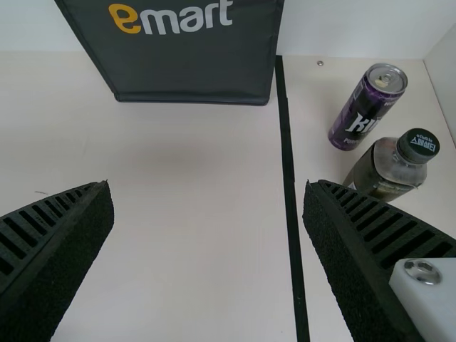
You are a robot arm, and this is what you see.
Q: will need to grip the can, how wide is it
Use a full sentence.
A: The physical width of the can comes out to 5.5 centimetres.
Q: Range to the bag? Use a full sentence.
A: The distance between the lens and the bag is 39.9 centimetres.
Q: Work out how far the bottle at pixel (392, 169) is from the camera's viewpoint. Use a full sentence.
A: The range from the camera to the bottle at pixel (392, 169) is 34.0 centimetres.
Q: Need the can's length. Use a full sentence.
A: Based on the photo, the length of the can is estimated at 15.5 centimetres.
